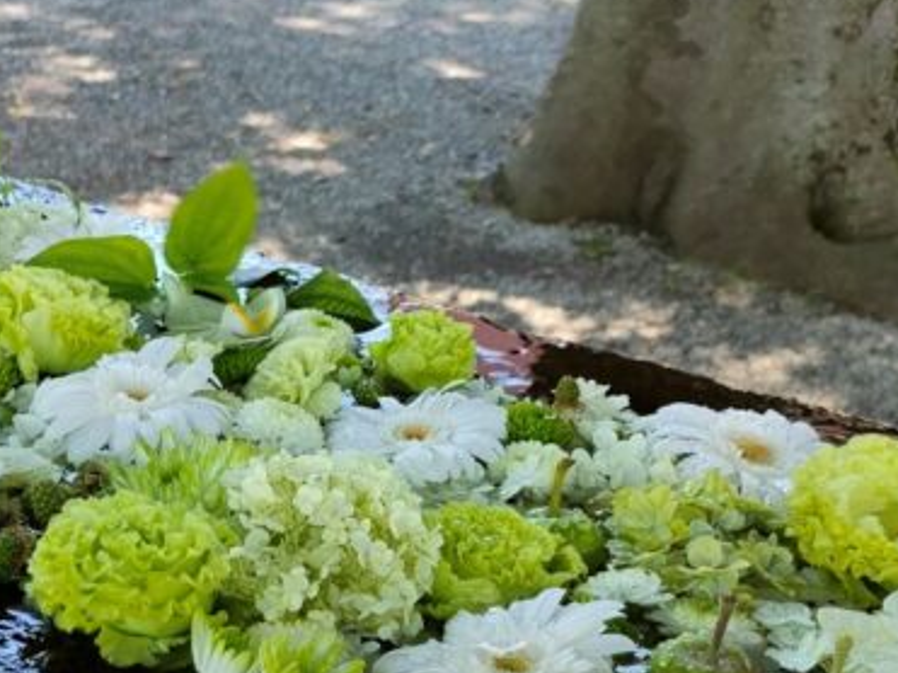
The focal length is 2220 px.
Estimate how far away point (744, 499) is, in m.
0.837
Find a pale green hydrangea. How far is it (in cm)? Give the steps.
Location: (332, 543)
Edges: (228, 492), (427, 591)
Size in pixels = √((427 − 228)² + (591 − 492)²) = 222 px
True size ≈ 7.7 cm
Distance = focal length × true size ÷ size in pixels = 2220 × 7.7 ÷ 222 = 77.0 cm
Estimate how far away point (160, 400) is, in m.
0.899
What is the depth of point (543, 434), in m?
0.893
